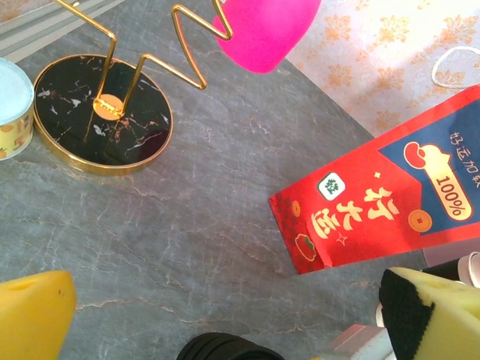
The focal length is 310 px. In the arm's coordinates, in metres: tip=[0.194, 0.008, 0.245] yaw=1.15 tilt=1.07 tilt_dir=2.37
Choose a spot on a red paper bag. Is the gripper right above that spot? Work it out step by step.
Red paper bag: at (403, 193)
Spot straight below the gripper: (87, 325)
Gap right in the image ≈ 0.234 m
Gap up in the image ≈ 0.109 m
Image right, in the arm's axes = (cos(yaw), sin(yaw)) = (cos(1.15), sin(1.15)) = (0.408, 0.913)
Image up, in the arm's axes = (-sin(yaw), cos(yaw)) = (-0.913, 0.408)
Move = gap right * image right + gap up * image up = 0.234 * (0.408, 0.913) + 0.109 * (-0.913, 0.408) = (-0.004, 0.258) m
New position = tip + move = (0.194, 0.008) + (-0.004, 0.258) = (0.190, 0.266) m
Distance to move = sqrt((-0.004)^2 + 0.258^2) = 0.258 m
Lined up (within 0.02 m)? 0.258 >= 0.02, so no
